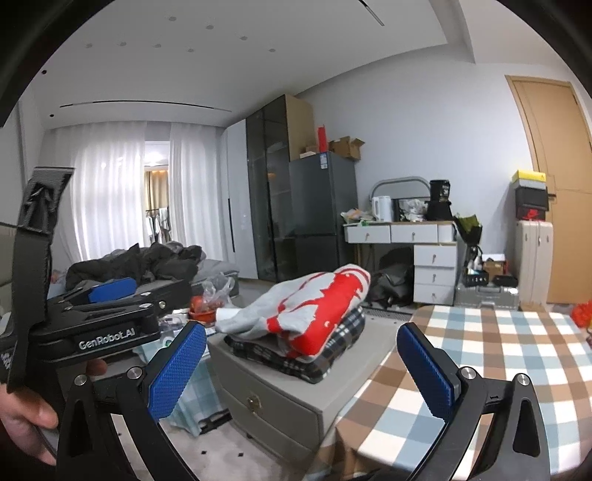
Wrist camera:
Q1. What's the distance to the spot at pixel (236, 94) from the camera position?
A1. 228 cm

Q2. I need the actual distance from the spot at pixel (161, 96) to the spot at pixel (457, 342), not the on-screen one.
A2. 325 cm

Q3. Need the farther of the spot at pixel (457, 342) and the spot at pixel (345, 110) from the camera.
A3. The spot at pixel (345, 110)

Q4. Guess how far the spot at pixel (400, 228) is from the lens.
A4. 169 cm

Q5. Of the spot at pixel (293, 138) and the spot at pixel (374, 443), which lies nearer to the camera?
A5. The spot at pixel (374, 443)

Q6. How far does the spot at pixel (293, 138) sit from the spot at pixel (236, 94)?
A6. 103 cm

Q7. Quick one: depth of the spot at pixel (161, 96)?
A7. 182 cm

